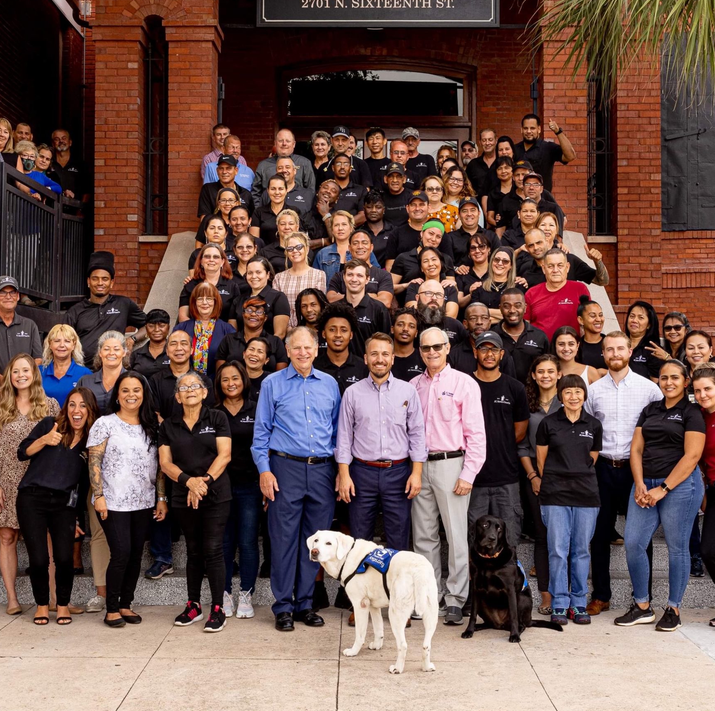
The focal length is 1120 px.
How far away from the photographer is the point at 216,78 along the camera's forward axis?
1379 cm

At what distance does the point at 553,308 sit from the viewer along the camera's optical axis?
9.40 metres

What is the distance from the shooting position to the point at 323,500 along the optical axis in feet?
25.7

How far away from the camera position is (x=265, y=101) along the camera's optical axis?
17291mm

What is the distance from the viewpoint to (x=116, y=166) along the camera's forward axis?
1333 centimetres

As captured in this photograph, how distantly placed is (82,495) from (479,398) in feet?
9.75

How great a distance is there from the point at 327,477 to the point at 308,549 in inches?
30.0

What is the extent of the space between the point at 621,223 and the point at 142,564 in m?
7.46

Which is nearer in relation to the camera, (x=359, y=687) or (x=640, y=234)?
(x=359, y=687)

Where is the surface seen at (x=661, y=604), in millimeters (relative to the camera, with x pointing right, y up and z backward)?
(2243, -1833, -8247)

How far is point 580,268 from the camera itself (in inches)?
413

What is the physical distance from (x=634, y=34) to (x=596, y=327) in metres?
2.49

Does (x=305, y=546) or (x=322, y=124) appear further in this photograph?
(x=322, y=124)

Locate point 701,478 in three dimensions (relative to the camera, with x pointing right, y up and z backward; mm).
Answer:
(2447, -874, -7920)

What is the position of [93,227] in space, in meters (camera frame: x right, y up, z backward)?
(-3.20, 1.55, -13.65)

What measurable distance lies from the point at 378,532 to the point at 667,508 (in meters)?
2.29

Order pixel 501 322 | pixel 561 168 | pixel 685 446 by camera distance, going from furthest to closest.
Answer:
pixel 561 168 > pixel 501 322 > pixel 685 446

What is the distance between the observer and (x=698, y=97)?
47.0ft

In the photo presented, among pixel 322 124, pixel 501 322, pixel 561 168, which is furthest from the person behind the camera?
pixel 322 124

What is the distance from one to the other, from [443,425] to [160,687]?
262cm

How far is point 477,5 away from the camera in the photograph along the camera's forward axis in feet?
44.0

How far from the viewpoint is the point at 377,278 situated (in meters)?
9.72

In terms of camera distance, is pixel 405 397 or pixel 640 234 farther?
pixel 640 234
